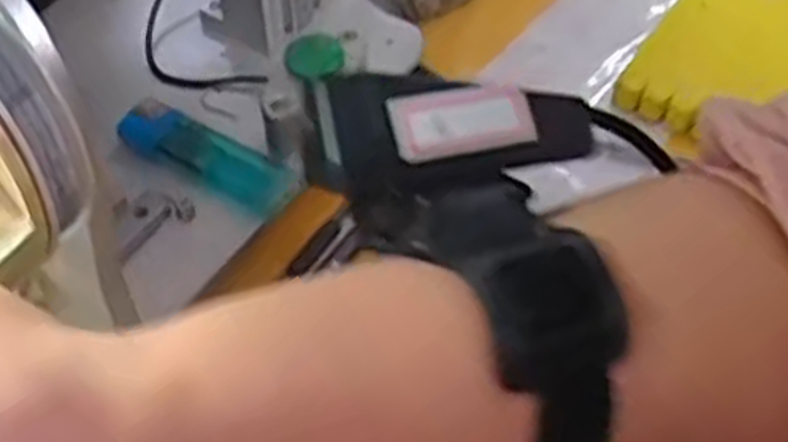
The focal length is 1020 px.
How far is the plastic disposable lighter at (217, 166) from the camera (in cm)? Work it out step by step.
Edge pixels: (125, 114), (289, 198)
Actual size ≈ 7.0 cm
Size in pixels = sqrt((289 - 125)^2 + (198 - 114)^2) = 184 px
Distance = focal length * actual size / size in pixels = 1020 * 7.0 / 184 = 38.8 cm
